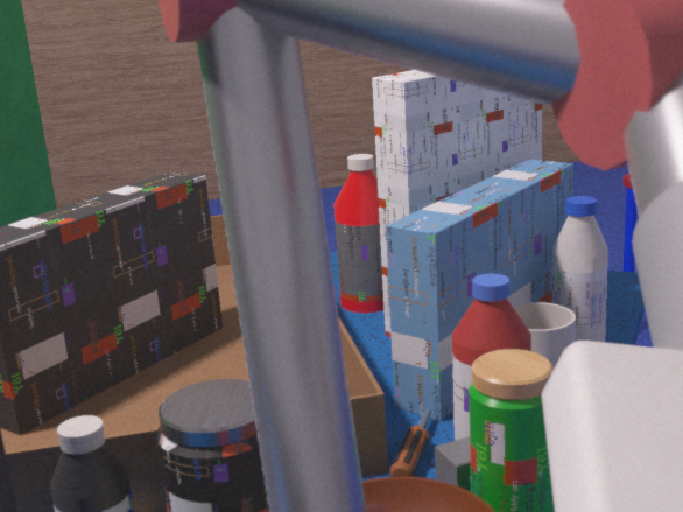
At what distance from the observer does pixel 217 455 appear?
66.4 cm

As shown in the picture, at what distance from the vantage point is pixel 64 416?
3.152 feet

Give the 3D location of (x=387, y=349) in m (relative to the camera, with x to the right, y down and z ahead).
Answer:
(0.051, 0.103, 1.072)

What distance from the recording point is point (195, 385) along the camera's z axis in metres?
0.727

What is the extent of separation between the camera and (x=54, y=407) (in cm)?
95.9

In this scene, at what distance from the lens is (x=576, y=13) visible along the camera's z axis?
12.43 inches

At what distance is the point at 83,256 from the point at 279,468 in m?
0.582

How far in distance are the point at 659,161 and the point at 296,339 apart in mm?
198

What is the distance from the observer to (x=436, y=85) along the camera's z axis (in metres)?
1.004

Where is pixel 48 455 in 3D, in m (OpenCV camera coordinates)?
(-0.229, 0.156, 0.759)

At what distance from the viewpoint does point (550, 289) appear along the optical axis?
3.465ft

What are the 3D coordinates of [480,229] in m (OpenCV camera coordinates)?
(0.130, -0.025, 0.913)

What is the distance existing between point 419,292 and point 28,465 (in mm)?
361

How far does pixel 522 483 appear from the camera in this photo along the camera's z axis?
2.325ft

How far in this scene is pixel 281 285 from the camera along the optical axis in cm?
42.5
